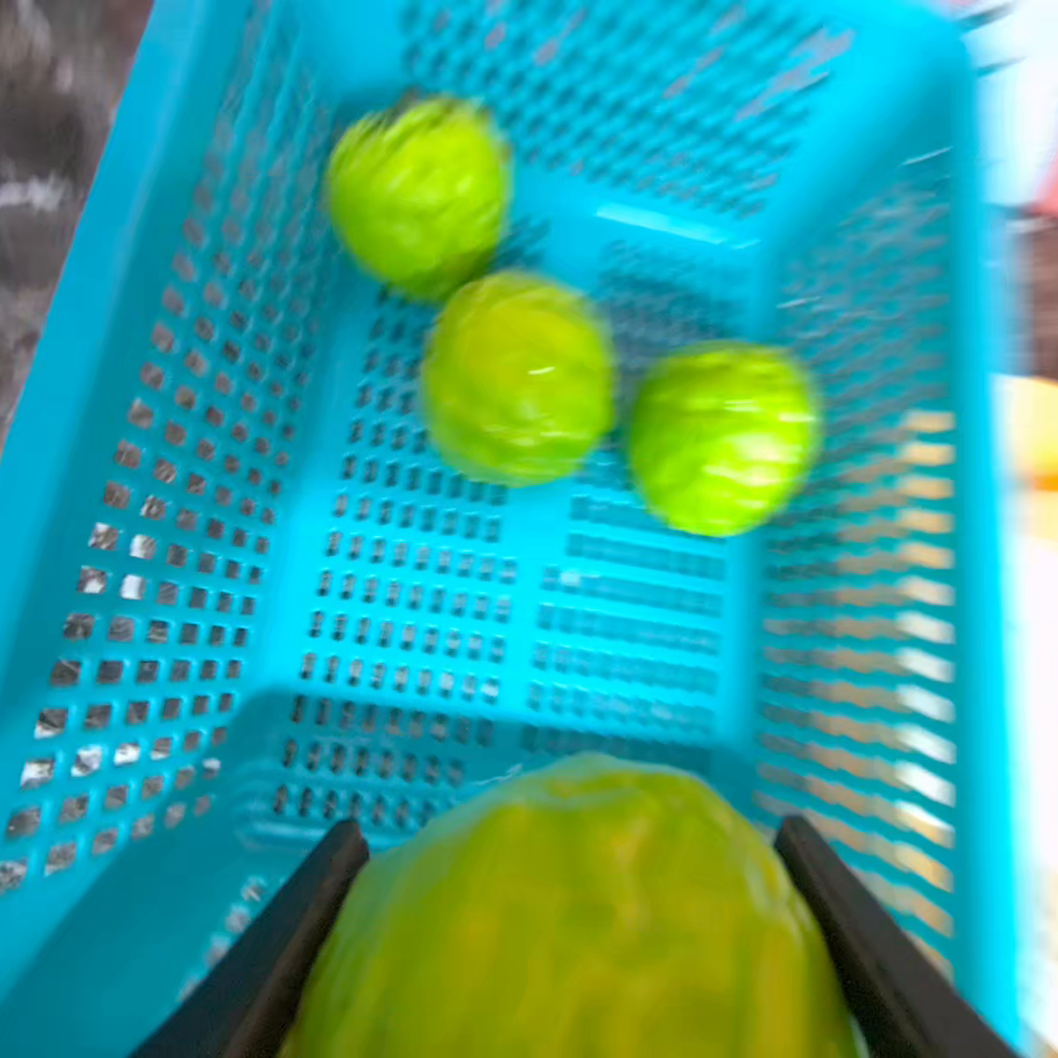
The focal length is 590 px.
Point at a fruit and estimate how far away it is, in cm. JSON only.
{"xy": [521, 960], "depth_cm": 6.0}
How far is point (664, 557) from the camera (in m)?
0.263
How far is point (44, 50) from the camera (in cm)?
26.7
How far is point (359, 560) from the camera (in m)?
0.244
